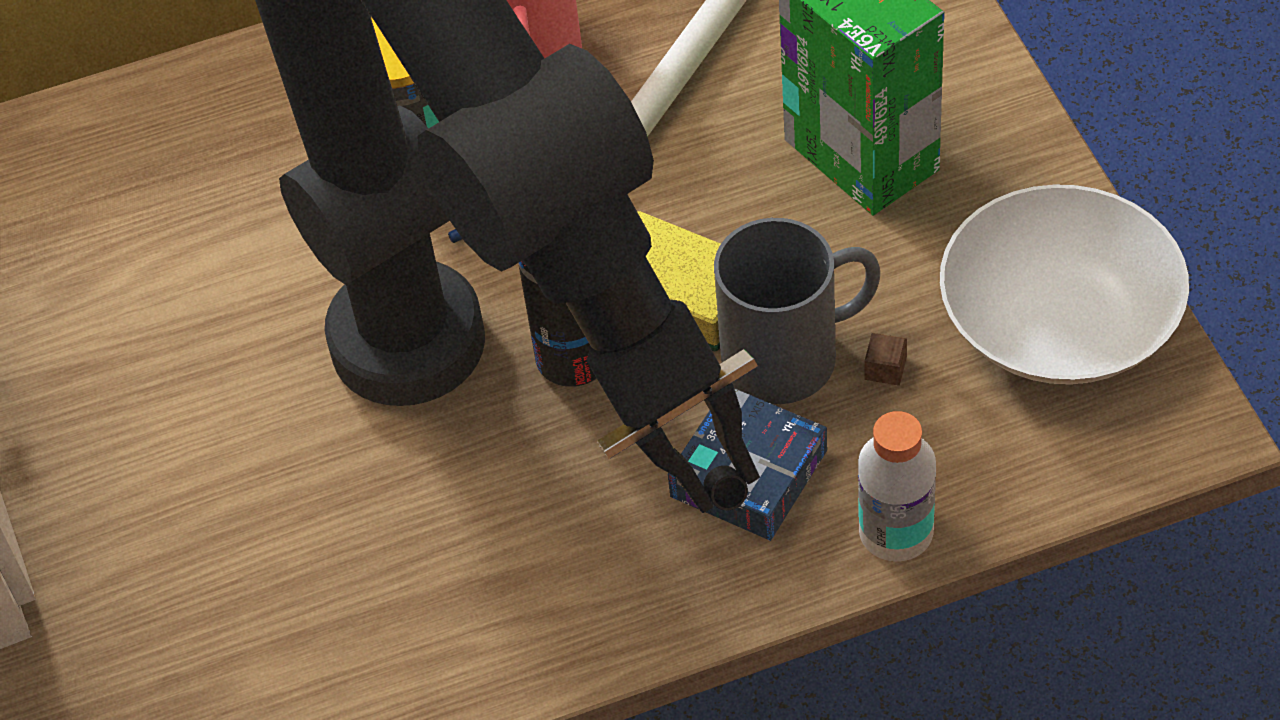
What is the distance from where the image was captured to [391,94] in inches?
64.36

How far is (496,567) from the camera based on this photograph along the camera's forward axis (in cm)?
172.0

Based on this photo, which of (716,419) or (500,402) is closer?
(716,419)

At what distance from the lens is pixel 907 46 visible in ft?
5.765

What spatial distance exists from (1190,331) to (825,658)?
896 millimetres

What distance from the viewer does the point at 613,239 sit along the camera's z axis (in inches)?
52.53

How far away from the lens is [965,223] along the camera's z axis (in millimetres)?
1802

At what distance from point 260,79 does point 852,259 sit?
52.2 cm

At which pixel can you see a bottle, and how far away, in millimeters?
(896, 489), 1635 millimeters

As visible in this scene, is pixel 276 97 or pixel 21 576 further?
pixel 276 97

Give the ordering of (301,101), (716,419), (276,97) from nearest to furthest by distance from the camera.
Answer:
(716,419) → (301,101) → (276,97)

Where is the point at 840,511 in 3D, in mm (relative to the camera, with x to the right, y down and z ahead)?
(133, 100, 1727)

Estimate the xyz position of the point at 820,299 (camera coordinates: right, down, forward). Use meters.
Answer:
(0.118, -0.040, 1.709)

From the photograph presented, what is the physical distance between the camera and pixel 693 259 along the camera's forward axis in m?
1.816

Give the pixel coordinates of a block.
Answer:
(885, 359)

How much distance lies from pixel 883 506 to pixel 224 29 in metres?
0.834

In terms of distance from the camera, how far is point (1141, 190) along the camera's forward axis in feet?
9.619

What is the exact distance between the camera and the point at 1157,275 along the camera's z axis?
5.875 feet

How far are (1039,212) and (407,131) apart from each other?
0.455m
